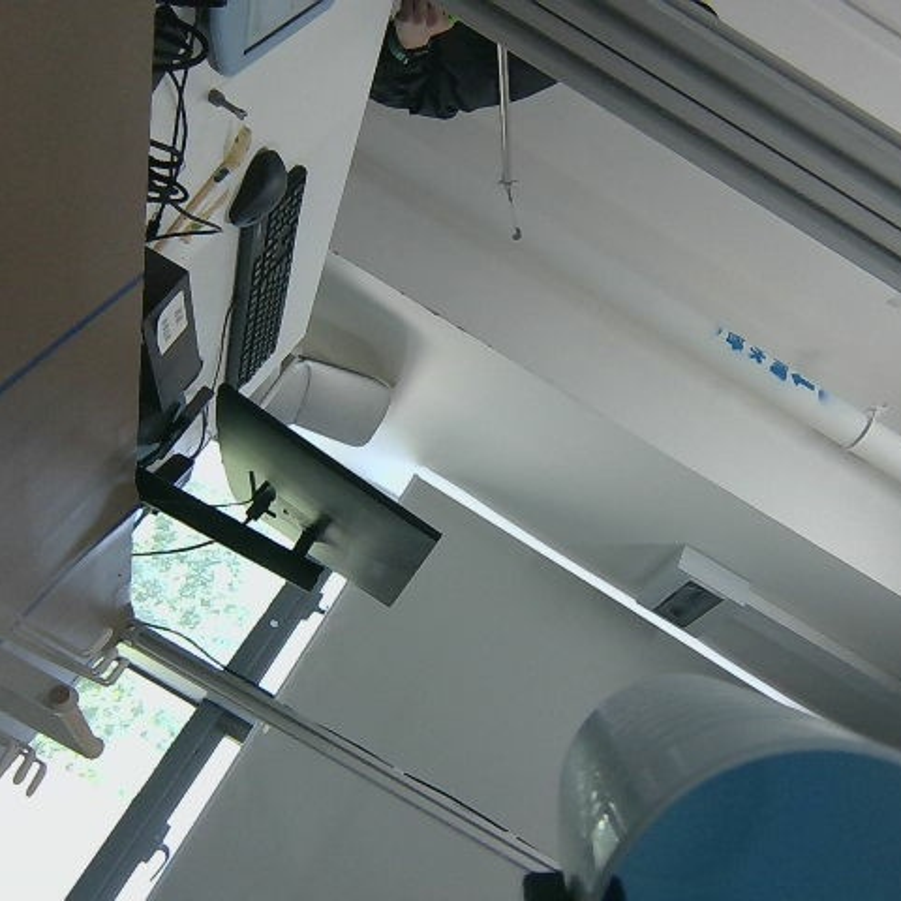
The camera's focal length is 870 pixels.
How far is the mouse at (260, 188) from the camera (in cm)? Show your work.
Real span ≈ 10.3 cm
Endpoints: (242, 226), (278, 154)
Span in the image = sqrt((278 - 242)^2 + (226 - 154)^2) = 80 px
Depth = focal length * real span / span in the image = 870 * 10.3 / 80 = 112.0 cm
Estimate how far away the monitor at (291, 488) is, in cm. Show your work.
Real span ≈ 31.5 cm
Endpoints: (218, 437), (414, 574)
Span in the image = sqrt((414 - 218)^2 + (574 - 437)^2) = 239 px
Depth = focal length * real span / span in the image = 870 * 31.5 / 239 = 114.7 cm
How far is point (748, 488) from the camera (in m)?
2.46
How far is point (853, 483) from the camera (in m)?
2.59
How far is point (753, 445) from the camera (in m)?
2.54
